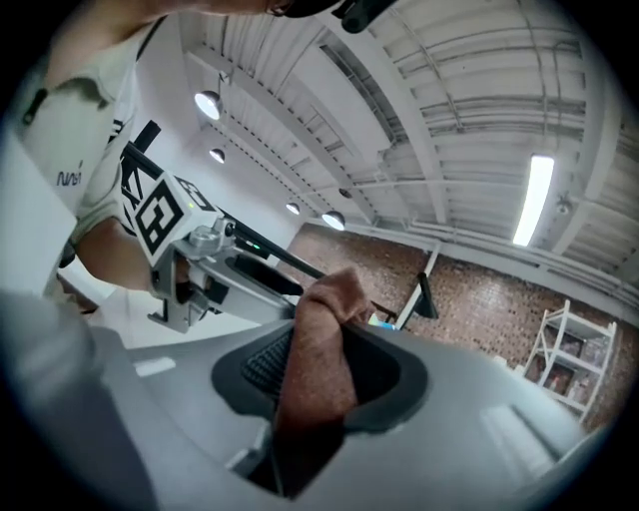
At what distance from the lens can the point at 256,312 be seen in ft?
0.373

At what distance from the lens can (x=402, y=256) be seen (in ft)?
9.808

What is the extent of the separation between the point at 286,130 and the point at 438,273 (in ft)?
12.510

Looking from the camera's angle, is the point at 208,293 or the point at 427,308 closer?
the point at 208,293

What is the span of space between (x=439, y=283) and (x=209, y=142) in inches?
295.96

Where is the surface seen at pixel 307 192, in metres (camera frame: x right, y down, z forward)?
(-0.471, -1.841, 4.702)

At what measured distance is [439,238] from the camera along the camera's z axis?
8.338 ft

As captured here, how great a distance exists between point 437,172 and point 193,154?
6660 millimetres

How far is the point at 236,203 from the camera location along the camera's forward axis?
16.540 ft

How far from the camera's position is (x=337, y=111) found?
1.467 meters

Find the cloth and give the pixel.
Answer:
(320,360)

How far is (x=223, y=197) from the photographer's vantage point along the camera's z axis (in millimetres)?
4737

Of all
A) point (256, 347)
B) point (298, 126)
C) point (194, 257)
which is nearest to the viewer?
point (256, 347)

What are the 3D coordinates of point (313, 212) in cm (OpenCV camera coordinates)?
(-37.5, -162.1, 652.7)

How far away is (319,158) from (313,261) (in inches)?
130.94

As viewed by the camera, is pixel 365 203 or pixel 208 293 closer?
pixel 208 293

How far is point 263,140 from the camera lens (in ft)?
11.251

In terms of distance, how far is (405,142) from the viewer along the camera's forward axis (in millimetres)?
1630
